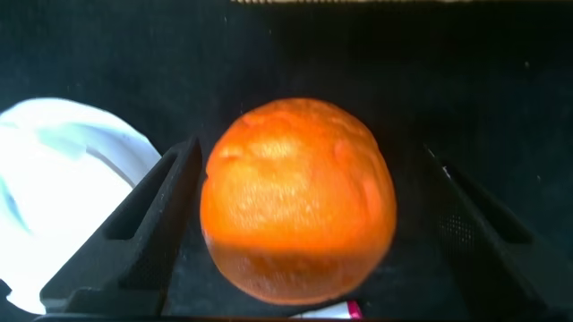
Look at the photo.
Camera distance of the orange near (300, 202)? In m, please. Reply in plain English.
Looking through the camera, the orange near (300, 202) is about 0.078 meters away.

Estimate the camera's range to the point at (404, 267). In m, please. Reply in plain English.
The point at (404, 267) sits 0.172 meters from the camera.

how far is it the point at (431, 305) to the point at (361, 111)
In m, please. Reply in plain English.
Measured in 3D, the distance from the point at (431, 305) to the point at (361, 111) is 0.139 meters.

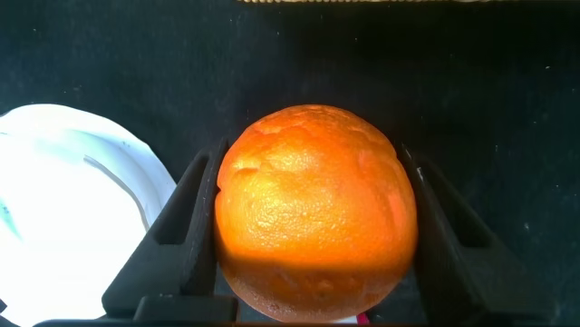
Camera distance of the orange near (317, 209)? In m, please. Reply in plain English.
Looking through the camera, the orange near (317, 209) is about 0.076 meters away.

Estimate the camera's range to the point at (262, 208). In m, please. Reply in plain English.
The point at (262, 208) sits 0.079 meters from the camera.

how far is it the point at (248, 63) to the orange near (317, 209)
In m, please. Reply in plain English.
Measured in 3D, the distance from the point at (248, 63) to the orange near (317, 209) is 0.073 meters.

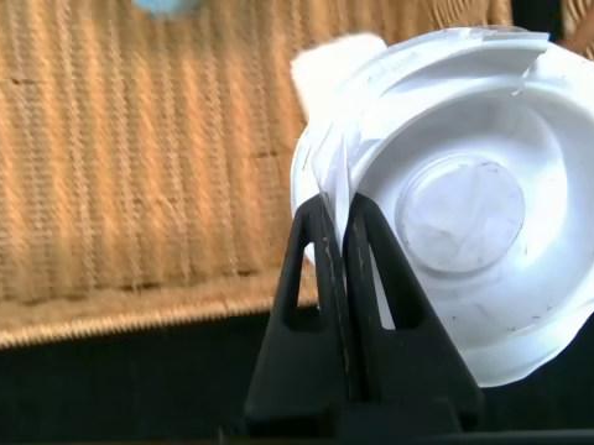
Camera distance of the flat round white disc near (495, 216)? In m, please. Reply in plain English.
Looking through the camera, the flat round white disc near (495, 216) is about 0.136 meters away.

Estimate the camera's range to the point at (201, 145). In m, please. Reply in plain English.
The point at (201, 145) sits 0.254 meters from the camera.

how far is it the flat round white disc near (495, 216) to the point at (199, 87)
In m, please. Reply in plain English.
Measured in 3D, the distance from the flat round white disc near (495, 216) to the point at (199, 87) is 0.195 meters.

